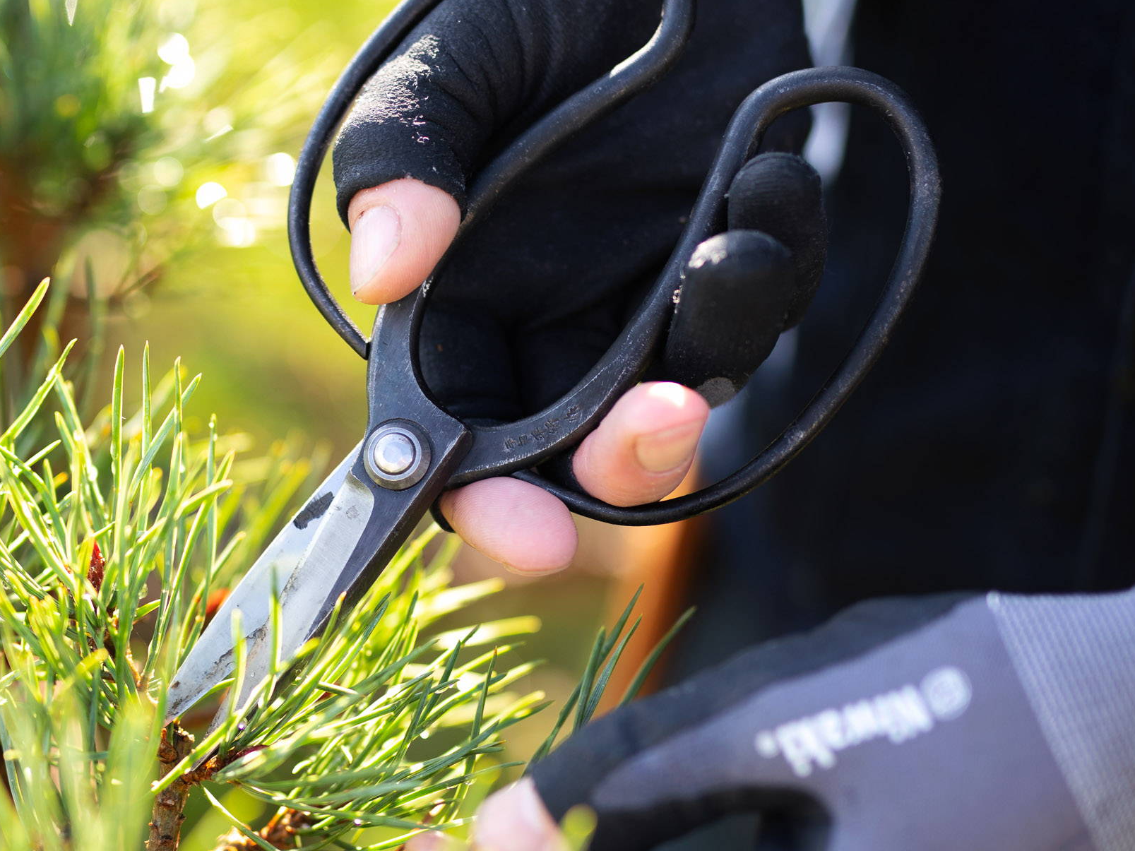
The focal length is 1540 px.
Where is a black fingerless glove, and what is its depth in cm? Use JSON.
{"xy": [607, 171], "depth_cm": 35.2}
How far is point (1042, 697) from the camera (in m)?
0.23
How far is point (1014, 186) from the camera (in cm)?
43.7
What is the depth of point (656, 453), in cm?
28.0
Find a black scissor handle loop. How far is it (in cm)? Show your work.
Location: (707, 224)
Endpoints: (622, 524), (898, 88)
Apparent size = sqrt((898 - 622)^2 + (524 - 88)^2) = 516 px
Real size: about 9.8 cm
Distance from the camera = focal length * real size / apparent size = 1540 * 9.8 / 516 = 29.2 cm
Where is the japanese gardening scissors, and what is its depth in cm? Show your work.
Location: (548, 433)
Endpoints: (179, 712), (802, 71)
Apparent size = sqrt((802 - 179)^2 + (712 - 71)^2) = 894 px
Real size: about 17.1 cm
Distance from the camera = focal length * real size / apparent size = 1540 * 17.1 / 894 = 29.5 cm
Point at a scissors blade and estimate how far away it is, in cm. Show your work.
Location: (292, 585)
Endpoints: (177, 717), (374, 488)
Apparent size = sqrt((374 - 177)^2 + (717 - 488)^2) = 302 px
Real size: about 5.6 cm
Distance from the camera = focal length * real size / apparent size = 1540 * 5.6 / 302 = 28.6 cm
